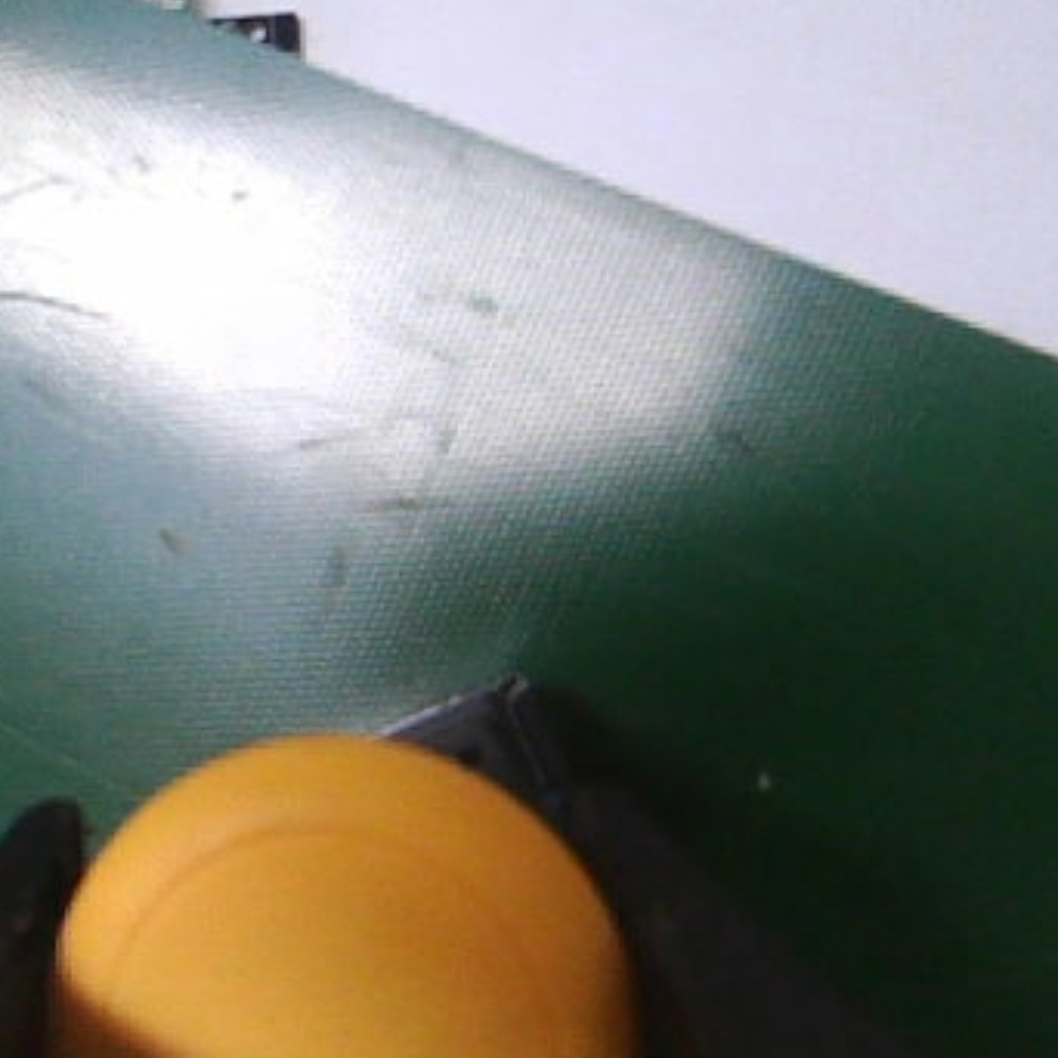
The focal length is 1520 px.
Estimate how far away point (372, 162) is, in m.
0.171
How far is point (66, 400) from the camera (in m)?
0.175
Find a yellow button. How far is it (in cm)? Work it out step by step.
Location: (341, 1028)
Endpoints: (54, 1006), (629, 1006)
Size in pixels = 629 - 54 = 575 px
True size ≈ 3.4 cm
Distance = focal length × true size / size in pixels = 1520 × 3.4 / 575 = 9.0 cm
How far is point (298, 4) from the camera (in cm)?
24.8
